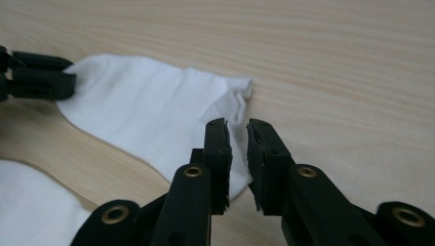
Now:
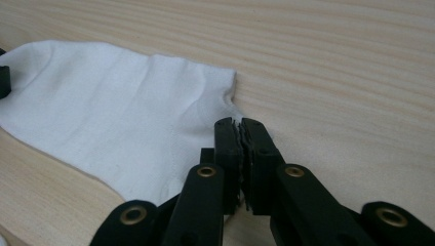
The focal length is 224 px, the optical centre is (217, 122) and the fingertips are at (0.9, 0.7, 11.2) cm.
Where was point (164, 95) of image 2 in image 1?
[194, 97]
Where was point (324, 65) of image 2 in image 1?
[321, 70]
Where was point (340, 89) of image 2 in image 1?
[333, 89]
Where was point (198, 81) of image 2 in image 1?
[221, 87]
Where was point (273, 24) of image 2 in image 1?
[279, 39]
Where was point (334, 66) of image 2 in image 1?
[329, 71]
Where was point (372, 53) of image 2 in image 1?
[360, 61]
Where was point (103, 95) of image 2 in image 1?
[145, 96]
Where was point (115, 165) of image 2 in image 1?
[155, 150]
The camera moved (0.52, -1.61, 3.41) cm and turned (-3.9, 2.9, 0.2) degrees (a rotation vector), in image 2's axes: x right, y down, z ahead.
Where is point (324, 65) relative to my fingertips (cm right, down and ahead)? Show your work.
Same point in image 1: (321, 70)
Lens distortion: small
Corrected for the turn = (321, 70) rotated by (3.9, -2.9, -0.2) degrees = (309, 55)
Parallax in x = 309 - 324 = -15 px
Pixels from centre = 309 - 217 = 92 px
Depth = (focal length × move right - pixels from centre × move ahead) / parallax = (224 × 0.52 - 92 × 3.41) / (-15) = (116.48 - 313.72) / (-15) = -197.24 / (-15) = 13.1 cm
Right of the camera = (x - centre x) × depth / focal length = (324 - 217) × 13.1 / 224 = 6.3 cm
Down from the camera = (y - centre y) × depth / focal length = (65 - 122) × 13.1 / 224 = -3.3 cm
From the fingertips = (right, down, depth) - fingertips = (6.3, -3.3, 13.1) - (0.9, 0.7, 11.2) = (5.4, -4.0, 1.9) cm
If I closed now, would that point be between the fingertips? no
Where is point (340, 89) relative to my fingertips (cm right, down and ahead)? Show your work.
Same point in image 1: (333, 89)
Lens distortion: small
Corrected for the turn = (333, 89) rotated by (3.9, -2.9, -0.2) degrees = (320, 74)
Parallax in x = 320 - 340 = -20 px
Pixels from centre = 320 - 217 = 103 px
Depth = (focal length × move right - pixels from centre × move ahead) / parallax = (224 × 0.52 - 103 × 3.41) / (-20) = (116.48 - 351.23) / (-20) = -234.75 / (-20) = 11.7 cm
Right of the camera = (x - centre x) × depth / focal length = (340 - 217) × 11.7 / 224 = 6.4 cm
Down from the camera = (y - centre y) × depth / focal length = (89 - 122) × 11.7 / 224 = -1.7 cm
From the fingertips = (right, down, depth) - fingertips = (6.4, -1.7, 11.7) - (0.9, 0.7, 11.2) = (5.5, -2.4, 0.5) cm
If I closed now, would that point be between the fingertips? no
